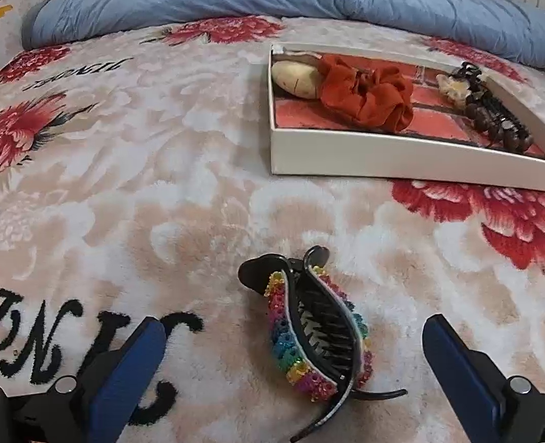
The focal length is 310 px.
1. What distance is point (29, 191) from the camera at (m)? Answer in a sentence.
Measured from the camera, point (29, 191) is 0.21 metres away.
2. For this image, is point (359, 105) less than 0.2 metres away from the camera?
nope
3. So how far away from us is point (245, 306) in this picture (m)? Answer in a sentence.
The camera is separated from point (245, 306) by 0.15 metres.
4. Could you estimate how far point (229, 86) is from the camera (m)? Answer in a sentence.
Point (229, 86) lies at roughly 0.32 metres from the camera.
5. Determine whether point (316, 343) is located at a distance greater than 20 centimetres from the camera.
nope
